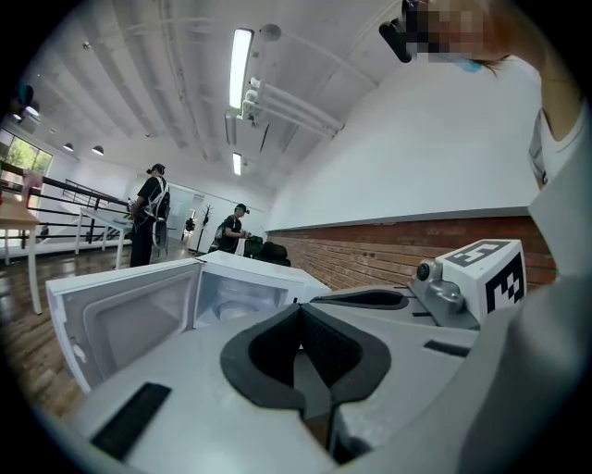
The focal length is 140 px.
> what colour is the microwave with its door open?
the microwave is white.
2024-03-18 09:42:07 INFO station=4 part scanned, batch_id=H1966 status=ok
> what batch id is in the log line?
the batch id is H1966.
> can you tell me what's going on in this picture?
a grey gripper is in front of an open microwave in a big bright room, with a person close by on the right and two people in dark clothes and caps standing further back.
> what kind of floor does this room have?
it looks like a brown wooden floor.
> Would the spot at pixel 257,216 be more than 200 cm from the camera in this shot? True or false?
true
> Which is the closer of the two, the spot at pixel 296,280 or the spot at pixel 219,201?
the spot at pixel 296,280
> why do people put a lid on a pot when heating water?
a lid keeps the heat in so the water boils faster.
> Let me know the depth of the spot located at 231,302.
56 cm
